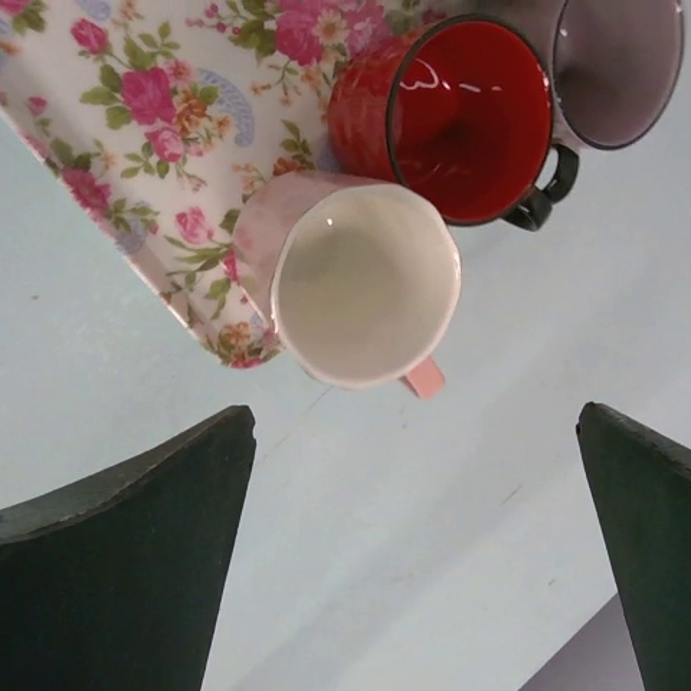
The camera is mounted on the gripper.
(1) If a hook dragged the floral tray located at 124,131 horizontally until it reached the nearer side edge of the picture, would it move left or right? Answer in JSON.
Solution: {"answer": "left"}
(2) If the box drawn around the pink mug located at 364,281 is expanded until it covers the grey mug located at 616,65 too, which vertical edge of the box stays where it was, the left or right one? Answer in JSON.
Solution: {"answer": "left"}
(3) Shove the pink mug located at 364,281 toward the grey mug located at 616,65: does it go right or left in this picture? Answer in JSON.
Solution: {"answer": "right"}
